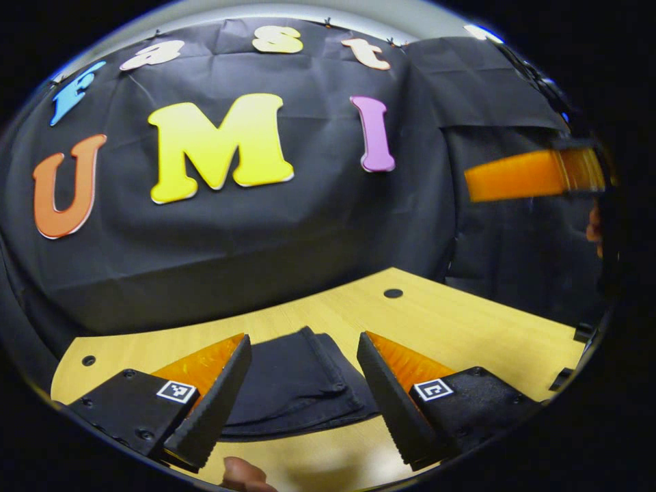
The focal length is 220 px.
Q: Please verify whether the lens is less than 180 mm from the desk at <474, 335>. Answer yes or no.
A: no
Q: Work out how far the surface at <120, 283> is from the camera's viewpoint. (in millimeters) Number only.
A: 333
Q: Report the depth value at the surface at <473, 266>. (in millimeters) Number only.
A: 804
